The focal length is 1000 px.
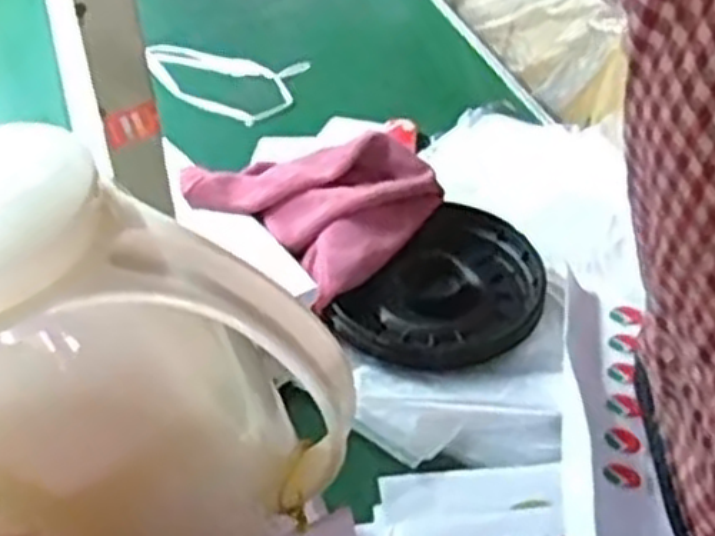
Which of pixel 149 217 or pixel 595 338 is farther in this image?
pixel 595 338

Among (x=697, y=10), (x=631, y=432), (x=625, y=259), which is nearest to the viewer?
(x=697, y=10)

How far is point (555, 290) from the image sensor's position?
641mm

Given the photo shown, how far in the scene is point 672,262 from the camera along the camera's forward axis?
0.332m

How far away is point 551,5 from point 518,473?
453mm

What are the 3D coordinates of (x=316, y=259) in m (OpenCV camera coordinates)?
(-0.026, -0.006, 0.644)

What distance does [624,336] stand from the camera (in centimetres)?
58.5

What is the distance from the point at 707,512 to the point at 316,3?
0.713 m

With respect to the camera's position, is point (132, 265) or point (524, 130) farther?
point (524, 130)

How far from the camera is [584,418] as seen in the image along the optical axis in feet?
1.797

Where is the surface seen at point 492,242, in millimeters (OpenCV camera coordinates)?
(91, -18, 675)

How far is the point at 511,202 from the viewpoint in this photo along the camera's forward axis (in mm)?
727

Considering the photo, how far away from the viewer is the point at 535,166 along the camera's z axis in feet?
2.434

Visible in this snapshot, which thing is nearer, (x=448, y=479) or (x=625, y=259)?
(x=448, y=479)

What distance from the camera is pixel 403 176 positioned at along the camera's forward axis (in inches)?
26.56

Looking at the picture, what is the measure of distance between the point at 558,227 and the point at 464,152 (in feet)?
0.353

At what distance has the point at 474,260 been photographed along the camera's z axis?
0.678 m

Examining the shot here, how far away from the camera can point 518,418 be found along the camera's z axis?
0.570 meters

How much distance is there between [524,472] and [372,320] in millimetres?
143

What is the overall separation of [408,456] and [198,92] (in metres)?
0.436

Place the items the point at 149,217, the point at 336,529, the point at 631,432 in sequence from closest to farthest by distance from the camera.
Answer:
the point at 149,217
the point at 336,529
the point at 631,432

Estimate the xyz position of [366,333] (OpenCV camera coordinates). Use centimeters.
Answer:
(0.5, 4.0, 60.9)

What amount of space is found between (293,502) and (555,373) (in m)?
0.230
